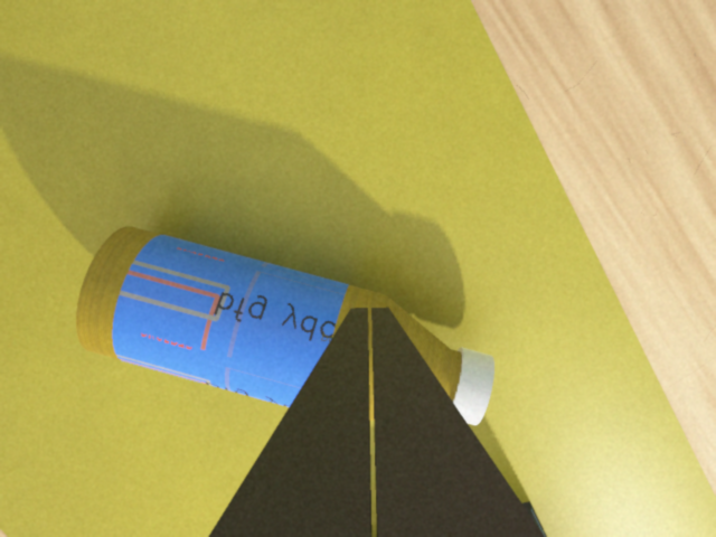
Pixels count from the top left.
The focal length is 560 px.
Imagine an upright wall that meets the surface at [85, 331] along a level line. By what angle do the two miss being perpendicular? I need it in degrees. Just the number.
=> 9
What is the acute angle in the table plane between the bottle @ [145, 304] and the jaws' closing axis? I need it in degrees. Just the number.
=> 14
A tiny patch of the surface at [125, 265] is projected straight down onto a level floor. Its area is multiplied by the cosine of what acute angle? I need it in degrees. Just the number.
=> 55
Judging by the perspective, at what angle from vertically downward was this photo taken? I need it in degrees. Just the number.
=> 26
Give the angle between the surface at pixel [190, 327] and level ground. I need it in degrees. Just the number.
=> 21
